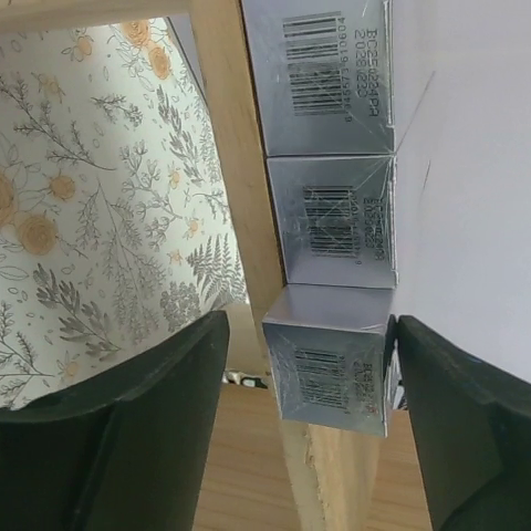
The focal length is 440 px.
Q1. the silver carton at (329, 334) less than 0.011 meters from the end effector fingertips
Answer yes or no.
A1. no

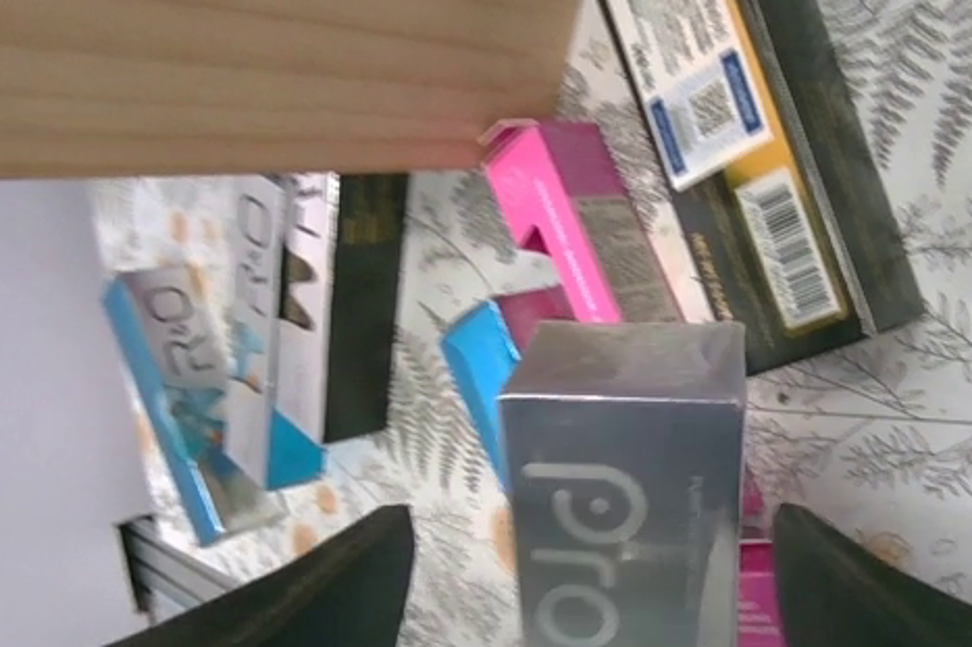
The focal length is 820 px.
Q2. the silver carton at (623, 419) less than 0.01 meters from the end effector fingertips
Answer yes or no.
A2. no

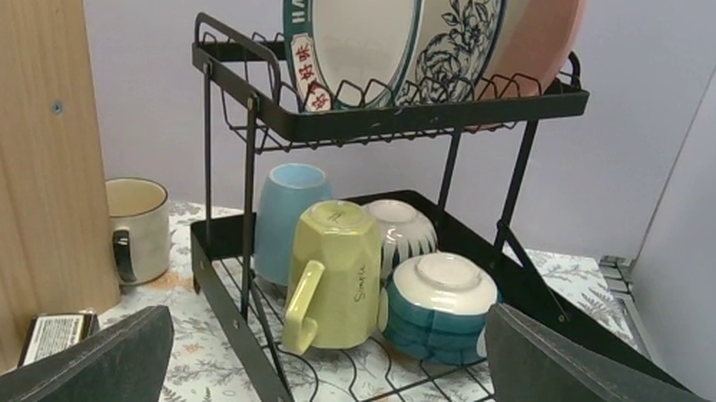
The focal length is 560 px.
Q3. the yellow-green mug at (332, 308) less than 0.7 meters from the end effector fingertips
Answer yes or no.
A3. yes

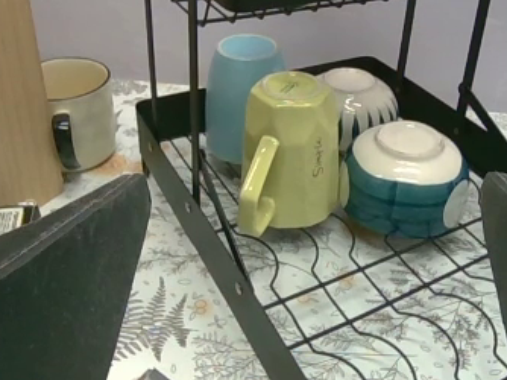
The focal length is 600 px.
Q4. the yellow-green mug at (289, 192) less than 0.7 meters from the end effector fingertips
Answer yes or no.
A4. yes

